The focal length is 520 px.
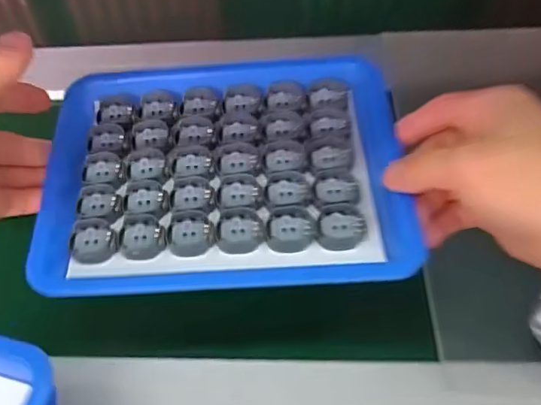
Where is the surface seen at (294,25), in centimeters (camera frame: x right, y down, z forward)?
(4.0, -31.7, 96.1)

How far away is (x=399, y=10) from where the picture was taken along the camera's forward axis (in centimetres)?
95.3

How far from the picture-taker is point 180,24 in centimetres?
92.9

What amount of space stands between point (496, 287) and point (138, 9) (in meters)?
0.760

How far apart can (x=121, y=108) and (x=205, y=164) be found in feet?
0.264

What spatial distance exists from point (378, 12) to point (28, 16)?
61.7cm

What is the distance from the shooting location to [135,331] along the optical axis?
1.341 ft

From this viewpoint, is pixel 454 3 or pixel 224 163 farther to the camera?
pixel 454 3

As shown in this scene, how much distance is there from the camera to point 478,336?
406 mm

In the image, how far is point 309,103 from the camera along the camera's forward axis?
364 mm

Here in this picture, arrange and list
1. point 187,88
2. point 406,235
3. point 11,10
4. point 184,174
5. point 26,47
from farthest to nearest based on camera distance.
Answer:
1. point 11,10
2. point 187,88
3. point 184,174
4. point 406,235
5. point 26,47

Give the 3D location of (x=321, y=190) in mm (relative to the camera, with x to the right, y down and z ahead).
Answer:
(30, -7, 325)

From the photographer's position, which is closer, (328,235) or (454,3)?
(328,235)

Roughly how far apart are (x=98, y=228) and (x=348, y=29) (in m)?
0.780

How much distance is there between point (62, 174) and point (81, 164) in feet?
0.061

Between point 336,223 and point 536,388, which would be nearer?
point 336,223

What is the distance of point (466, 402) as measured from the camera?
0.396 m

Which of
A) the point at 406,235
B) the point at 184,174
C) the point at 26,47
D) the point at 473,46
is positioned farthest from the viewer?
the point at 473,46

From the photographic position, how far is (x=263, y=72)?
0.378m

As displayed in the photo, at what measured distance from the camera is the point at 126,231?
0.307m

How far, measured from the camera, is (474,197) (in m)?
0.259

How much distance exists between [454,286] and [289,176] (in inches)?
6.90

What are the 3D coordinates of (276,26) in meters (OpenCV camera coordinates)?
(0.008, -0.317, 0.963)
